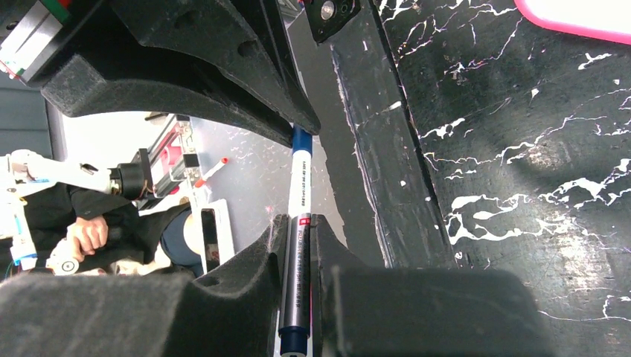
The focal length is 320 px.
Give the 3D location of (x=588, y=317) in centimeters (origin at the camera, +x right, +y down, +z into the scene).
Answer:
(18.5, 9.2, 21.7)

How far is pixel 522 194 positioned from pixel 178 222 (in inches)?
32.25

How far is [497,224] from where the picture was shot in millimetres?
255

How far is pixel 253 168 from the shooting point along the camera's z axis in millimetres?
525

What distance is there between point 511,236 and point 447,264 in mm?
63

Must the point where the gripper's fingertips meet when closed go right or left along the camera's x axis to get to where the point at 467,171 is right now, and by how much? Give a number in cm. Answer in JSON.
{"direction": "right", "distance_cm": 13.5}

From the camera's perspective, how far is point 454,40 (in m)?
0.27

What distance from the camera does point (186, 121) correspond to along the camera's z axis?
0.72 meters

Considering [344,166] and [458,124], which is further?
[344,166]

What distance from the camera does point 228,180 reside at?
600 millimetres

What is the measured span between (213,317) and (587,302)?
272 millimetres

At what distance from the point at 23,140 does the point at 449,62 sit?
218.9cm

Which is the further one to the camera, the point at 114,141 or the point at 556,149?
the point at 114,141

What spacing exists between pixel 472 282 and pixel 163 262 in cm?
95.3

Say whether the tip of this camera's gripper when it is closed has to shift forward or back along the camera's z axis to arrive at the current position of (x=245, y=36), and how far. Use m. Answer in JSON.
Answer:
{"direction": "back", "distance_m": 0.040}

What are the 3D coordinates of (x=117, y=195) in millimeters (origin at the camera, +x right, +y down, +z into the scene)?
(-509, 36, 823)

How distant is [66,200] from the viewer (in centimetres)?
86.2

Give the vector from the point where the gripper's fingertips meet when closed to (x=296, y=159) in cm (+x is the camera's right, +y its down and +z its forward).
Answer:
(-0.2, -2.9, 1.5)

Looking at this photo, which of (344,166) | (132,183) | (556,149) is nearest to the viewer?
(556,149)

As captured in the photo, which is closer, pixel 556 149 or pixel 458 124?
pixel 556 149

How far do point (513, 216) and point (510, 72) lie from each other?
0.11 metres

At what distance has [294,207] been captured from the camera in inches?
5.62

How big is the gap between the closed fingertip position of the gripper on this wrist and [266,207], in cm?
36.6

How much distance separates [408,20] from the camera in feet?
0.97

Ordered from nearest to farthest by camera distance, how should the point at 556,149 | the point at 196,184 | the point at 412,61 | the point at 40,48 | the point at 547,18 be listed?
the point at 40,48, the point at 547,18, the point at 556,149, the point at 412,61, the point at 196,184

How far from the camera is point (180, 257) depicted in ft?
2.75

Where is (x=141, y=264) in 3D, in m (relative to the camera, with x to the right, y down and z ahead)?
(-0.469, 0.221, 0.859)
